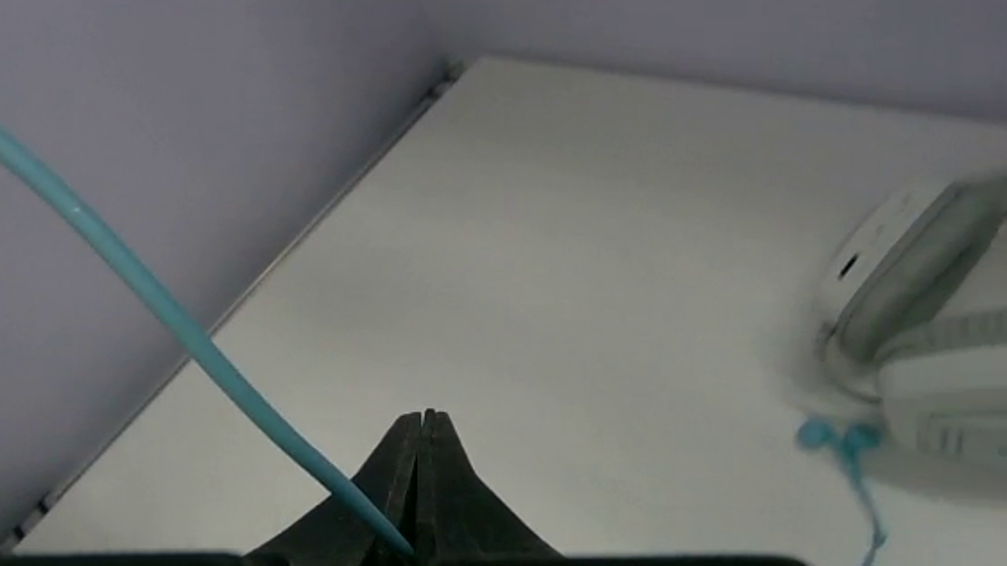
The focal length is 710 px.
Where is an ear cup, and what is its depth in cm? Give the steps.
Position in the image: (930, 262)
Edges: (851, 357), (987, 193)
Size in pixels = √((987 - 851)² + (357 - 193)²) = 213 px
Physical size ≈ 10.5 cm
Depth = focal length × physical size / size in pixels = 710 × 10.5 / 213 = 35.0 cm
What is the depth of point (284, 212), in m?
0.777
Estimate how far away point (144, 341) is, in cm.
71.9
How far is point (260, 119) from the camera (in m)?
0.723
